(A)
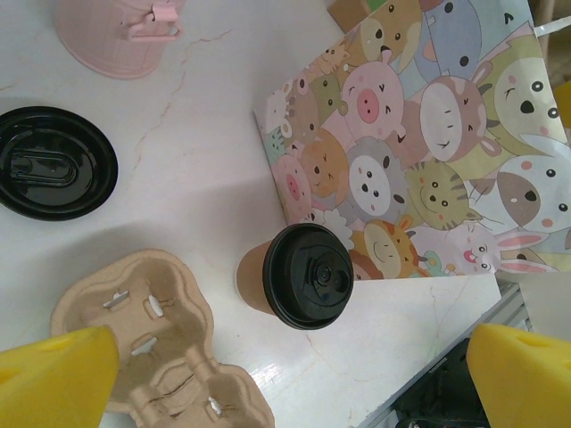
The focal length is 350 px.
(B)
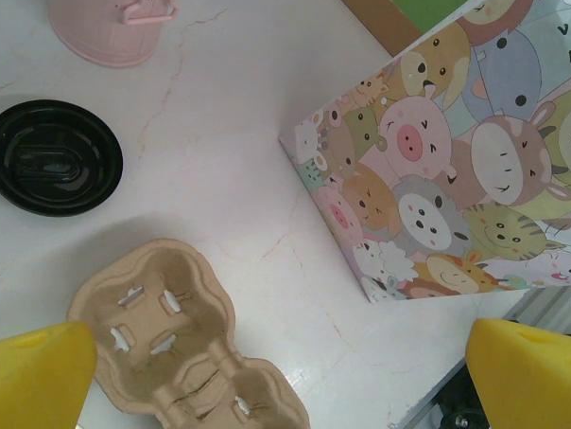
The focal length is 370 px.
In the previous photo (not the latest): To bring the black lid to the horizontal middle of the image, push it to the right.
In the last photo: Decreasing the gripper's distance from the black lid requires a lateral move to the left.
